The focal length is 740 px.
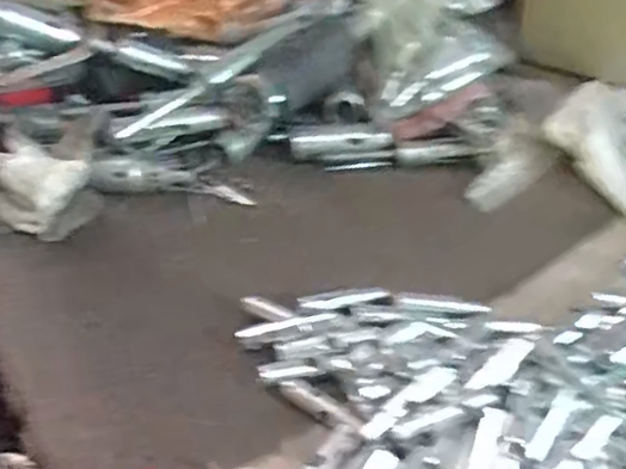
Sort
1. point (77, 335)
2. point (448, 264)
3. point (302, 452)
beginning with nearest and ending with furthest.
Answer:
point (302, 452)
point (77, 335)
point (448, 264)

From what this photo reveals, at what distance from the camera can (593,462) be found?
34.0 centimetres

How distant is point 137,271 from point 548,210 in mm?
278

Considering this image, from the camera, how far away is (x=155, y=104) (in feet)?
1.636

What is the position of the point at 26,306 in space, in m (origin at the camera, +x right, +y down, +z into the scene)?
(-0.160, 0.040, 0.407)

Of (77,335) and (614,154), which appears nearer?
(77,335)

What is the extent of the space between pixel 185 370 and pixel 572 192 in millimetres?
310

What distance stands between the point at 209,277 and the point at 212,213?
65 mm

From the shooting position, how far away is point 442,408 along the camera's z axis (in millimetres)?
346

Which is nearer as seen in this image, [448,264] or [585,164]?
[448,264]

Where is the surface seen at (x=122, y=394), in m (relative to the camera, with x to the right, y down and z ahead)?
(-0.098, 0.083, 0.374)

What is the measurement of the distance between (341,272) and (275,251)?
0.044m

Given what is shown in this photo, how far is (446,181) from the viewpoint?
0.527 metres

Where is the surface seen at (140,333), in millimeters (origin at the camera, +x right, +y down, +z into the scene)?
(-96, 55, 404)

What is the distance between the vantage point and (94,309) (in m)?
0.411

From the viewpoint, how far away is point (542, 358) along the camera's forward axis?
374 mm

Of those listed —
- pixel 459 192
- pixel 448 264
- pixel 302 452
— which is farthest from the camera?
pixel 459 192

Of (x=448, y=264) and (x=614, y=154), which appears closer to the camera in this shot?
(x=448, y=264)

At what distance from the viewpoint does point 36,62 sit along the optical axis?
502mm

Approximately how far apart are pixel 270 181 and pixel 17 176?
168 mm

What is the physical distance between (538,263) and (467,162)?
0.099 metres

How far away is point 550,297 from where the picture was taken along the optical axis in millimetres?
451

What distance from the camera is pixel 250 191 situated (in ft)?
1.666
